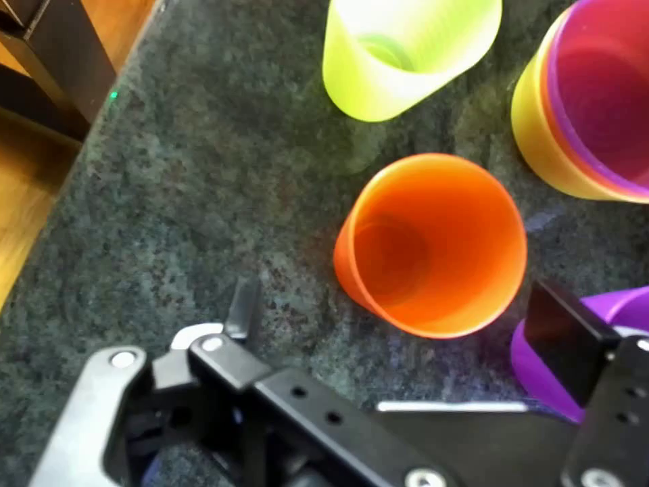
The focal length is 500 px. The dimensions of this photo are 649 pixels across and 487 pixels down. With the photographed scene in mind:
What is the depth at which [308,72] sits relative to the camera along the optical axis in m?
0.293

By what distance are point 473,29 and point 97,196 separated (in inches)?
8.17

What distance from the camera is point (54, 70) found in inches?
24.76

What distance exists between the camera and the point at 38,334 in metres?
0.250

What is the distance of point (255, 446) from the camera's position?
0.314 feet

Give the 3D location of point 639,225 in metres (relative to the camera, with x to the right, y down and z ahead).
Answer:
(0.196, -0.011, 0.321)

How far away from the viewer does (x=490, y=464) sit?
0.084 metres

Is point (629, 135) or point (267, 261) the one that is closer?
point (267, 261)

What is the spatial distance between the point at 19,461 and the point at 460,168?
25.5 cm

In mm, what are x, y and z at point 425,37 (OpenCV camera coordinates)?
(56, -115, 281)

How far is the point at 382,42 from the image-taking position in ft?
0.984

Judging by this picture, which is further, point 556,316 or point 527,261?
point 527,261

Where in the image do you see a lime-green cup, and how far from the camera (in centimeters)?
[360, 94], 25.3 centimeters

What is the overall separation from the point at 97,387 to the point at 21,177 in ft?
4.070

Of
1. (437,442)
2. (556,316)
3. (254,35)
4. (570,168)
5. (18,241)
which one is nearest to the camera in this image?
(437,442)

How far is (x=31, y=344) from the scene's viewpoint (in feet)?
0.816

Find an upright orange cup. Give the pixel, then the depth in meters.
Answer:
(430, 243), 0.280 meters

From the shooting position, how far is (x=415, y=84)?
223 millimetres
